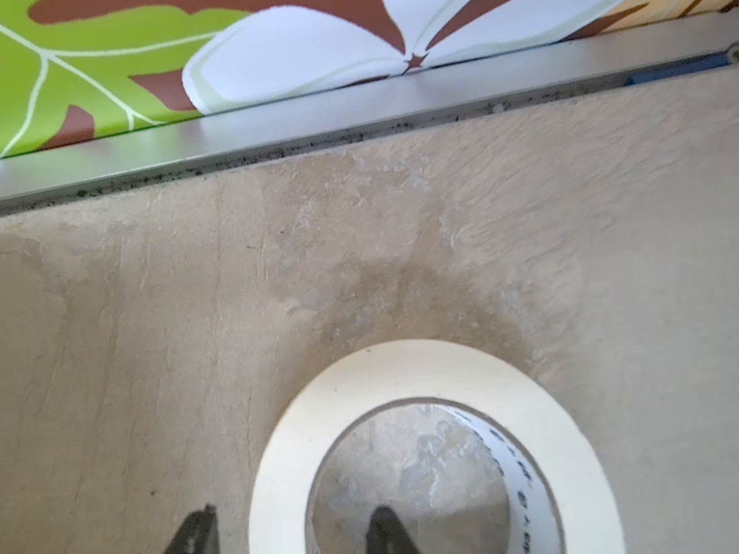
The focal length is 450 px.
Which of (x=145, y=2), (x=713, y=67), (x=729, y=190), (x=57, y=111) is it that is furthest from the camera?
(x=713, y=67)

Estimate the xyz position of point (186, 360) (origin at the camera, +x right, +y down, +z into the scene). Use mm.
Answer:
(-79, 33, 182)

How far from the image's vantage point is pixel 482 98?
0.25 metres

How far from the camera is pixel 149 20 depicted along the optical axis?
0.547 feet

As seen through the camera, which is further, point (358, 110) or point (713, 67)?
point (713, 67)

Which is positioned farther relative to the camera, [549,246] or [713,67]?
[713,67]

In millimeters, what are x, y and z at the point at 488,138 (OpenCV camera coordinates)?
(52, -60, 225)

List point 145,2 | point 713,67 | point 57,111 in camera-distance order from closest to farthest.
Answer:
1. point 145,2
2. point 57,111
3. point 713,67

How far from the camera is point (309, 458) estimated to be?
0.15 meters

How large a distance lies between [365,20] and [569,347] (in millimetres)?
159

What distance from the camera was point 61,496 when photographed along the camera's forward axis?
16.2 centimetres

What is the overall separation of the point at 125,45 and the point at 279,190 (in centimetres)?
8.6

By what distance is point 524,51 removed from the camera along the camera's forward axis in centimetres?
25.9

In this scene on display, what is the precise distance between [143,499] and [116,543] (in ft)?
0.06

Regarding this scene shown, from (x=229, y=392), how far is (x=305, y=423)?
0.158ft

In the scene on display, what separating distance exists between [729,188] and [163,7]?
25.4 centimetres

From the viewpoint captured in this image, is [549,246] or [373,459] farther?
[549,246]

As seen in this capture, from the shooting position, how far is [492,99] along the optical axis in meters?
0.25

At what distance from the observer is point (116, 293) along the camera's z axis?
184mm

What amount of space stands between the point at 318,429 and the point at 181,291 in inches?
3.38

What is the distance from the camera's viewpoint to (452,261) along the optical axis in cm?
20.9

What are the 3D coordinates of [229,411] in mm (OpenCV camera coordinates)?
(-59, 52, 180)

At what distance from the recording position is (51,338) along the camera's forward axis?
17.5 cm
